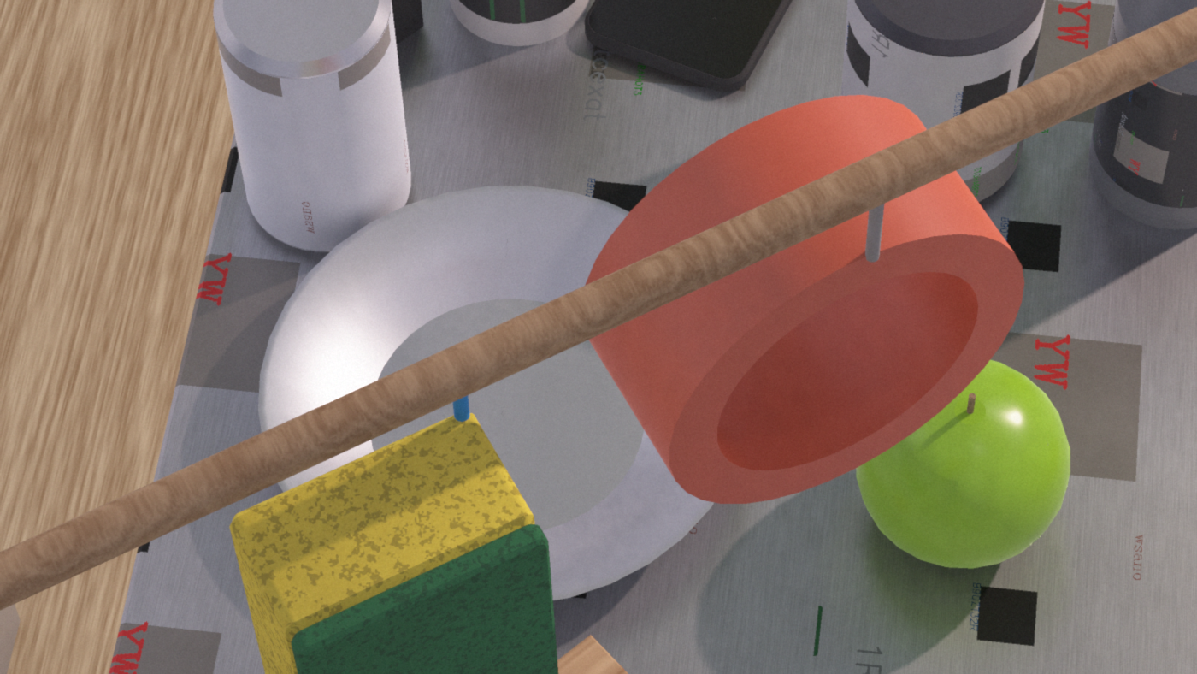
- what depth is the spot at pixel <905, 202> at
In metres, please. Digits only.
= 0.81
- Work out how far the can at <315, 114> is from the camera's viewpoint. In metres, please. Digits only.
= 1.23
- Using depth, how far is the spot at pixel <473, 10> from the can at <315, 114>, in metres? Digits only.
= 0.15
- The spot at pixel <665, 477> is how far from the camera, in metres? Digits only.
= 1.24
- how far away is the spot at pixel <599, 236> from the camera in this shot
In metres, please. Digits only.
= 1.29
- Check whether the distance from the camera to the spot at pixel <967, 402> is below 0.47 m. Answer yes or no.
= no
